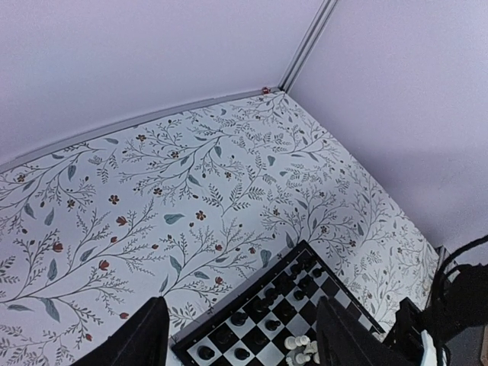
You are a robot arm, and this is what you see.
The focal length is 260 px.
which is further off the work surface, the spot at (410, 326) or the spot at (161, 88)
the spot at (410, 326)
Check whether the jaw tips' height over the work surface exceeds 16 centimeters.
yes
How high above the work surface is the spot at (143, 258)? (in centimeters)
0.0 centimeters
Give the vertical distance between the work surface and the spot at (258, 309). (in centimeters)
1.9 centimeters
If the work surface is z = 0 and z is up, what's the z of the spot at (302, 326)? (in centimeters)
1.7 centimeters
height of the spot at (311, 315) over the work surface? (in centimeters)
1.7 centimeters
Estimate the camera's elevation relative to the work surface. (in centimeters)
35.8 centimeters
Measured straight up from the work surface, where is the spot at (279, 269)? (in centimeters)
1.6 centimeters
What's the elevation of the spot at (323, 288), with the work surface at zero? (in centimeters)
1.7 centimeters
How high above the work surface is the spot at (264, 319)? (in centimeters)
1.7 centimeters
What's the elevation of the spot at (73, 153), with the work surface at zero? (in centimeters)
0.0 centimeters
